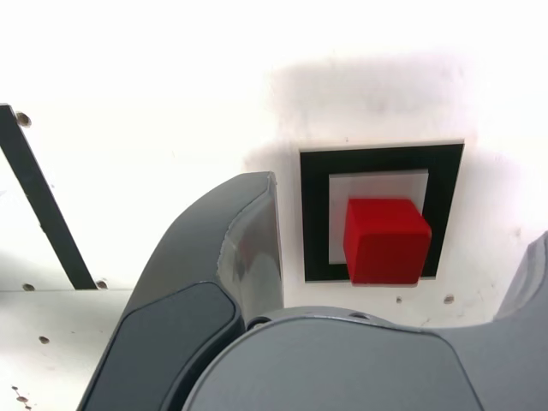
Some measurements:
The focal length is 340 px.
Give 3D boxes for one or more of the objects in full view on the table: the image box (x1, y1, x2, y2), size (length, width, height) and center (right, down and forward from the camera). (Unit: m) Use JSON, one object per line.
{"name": "red cube", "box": [343, 199, 432, 284], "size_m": [0.042, 0.038, 0.040], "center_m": [0.066, 0.020, 0.209]}

